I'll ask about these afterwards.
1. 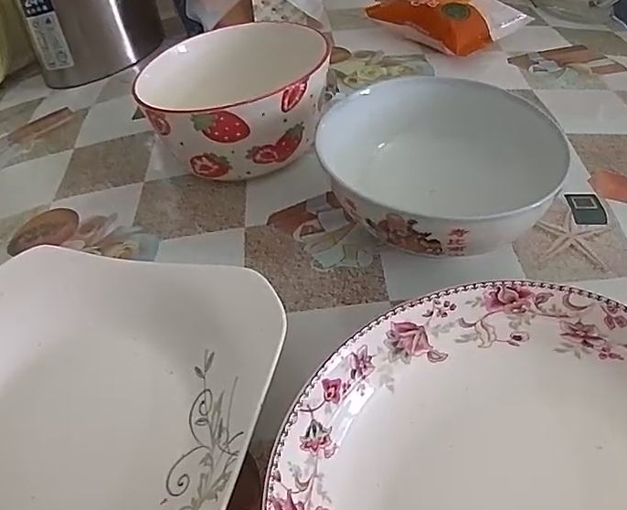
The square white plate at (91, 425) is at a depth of 21.6 centimetres.
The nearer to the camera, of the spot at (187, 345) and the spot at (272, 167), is the spot at (187, 345).
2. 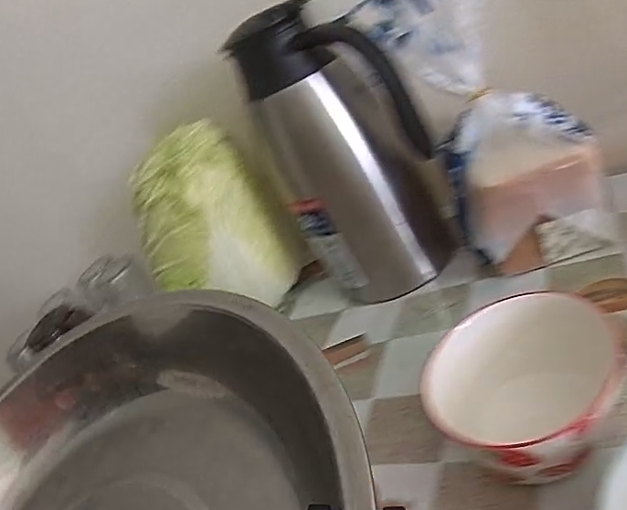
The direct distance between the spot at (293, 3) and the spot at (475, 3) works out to 14.0 centimetres.
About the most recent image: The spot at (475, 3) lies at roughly 36.8 centimetres from the camera.
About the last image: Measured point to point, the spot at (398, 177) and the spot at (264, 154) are 12.0 centimetres apart.
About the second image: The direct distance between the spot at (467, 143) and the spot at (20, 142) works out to 64.5 centimetres.
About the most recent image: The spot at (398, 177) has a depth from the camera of 47.7 centimetres.
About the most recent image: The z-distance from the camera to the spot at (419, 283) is 50.3 centimetres.
